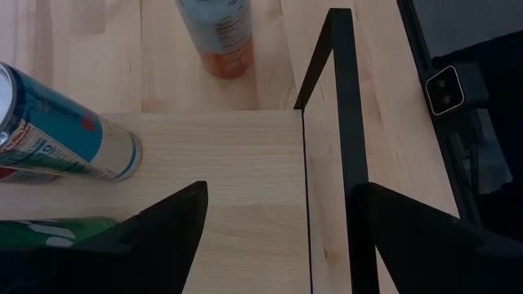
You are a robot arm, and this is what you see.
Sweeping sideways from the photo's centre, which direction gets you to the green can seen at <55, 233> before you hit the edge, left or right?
left

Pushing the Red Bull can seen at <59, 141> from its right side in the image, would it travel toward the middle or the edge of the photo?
the edge

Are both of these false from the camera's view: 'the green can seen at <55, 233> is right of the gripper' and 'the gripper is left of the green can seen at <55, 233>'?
yes

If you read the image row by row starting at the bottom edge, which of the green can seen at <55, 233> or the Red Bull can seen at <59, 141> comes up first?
the green can

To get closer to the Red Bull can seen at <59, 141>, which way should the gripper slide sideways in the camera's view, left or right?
left

